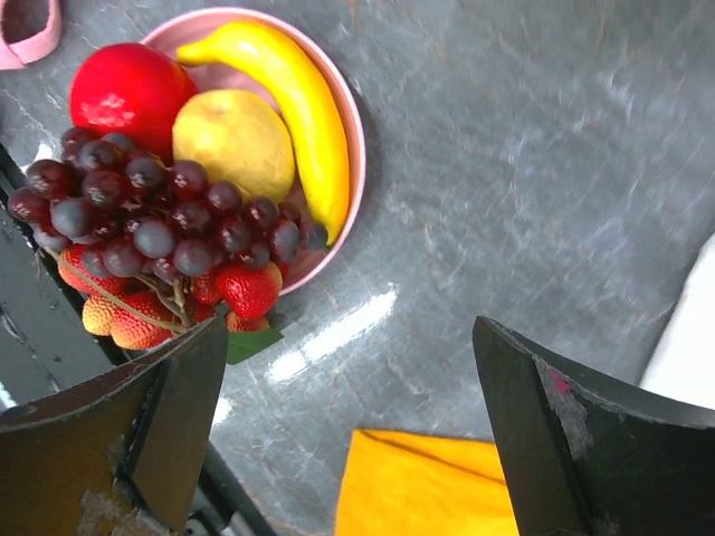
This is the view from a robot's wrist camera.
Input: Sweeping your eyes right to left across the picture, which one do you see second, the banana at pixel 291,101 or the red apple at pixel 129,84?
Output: the red apple
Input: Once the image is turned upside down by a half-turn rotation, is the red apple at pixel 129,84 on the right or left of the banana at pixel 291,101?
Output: right
